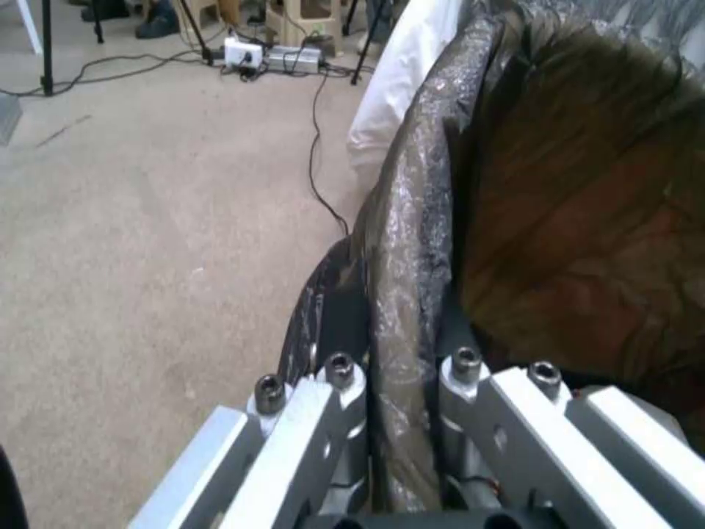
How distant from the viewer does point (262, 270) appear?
80.8cm

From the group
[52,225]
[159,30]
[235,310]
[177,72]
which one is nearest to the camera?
[235,310]

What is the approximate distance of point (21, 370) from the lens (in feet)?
1.974

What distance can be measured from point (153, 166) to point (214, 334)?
0.587 metres

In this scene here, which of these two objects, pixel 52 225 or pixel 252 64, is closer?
pixel 52 225

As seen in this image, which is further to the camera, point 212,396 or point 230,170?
point 230,170

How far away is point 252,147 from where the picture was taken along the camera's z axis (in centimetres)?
118.3

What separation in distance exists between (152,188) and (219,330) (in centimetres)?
48.2

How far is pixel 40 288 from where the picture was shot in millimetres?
719

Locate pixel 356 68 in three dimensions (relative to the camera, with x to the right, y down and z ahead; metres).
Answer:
(0.025, -0.726, 1.763)

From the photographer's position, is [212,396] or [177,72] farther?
[177,72]

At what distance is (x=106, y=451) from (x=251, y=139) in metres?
0.872

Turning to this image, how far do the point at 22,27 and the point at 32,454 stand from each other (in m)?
1.975

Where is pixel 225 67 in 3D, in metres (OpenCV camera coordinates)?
(-0.584, -0.692, 1.669)

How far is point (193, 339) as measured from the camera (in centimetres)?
67.4

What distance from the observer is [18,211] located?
0.866 m

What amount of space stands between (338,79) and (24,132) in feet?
3.824

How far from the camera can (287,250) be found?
2.811 ft

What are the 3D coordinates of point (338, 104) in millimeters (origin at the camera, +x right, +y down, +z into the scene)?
(-51, -497, 1477)

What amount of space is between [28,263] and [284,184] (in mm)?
597

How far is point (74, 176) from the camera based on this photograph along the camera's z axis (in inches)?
38.78

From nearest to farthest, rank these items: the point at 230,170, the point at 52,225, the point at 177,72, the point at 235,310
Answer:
the point at 235,310 → the point at 52,225 → the point at 230,170 → the point at 177,72

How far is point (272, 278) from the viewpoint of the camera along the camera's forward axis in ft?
2.614
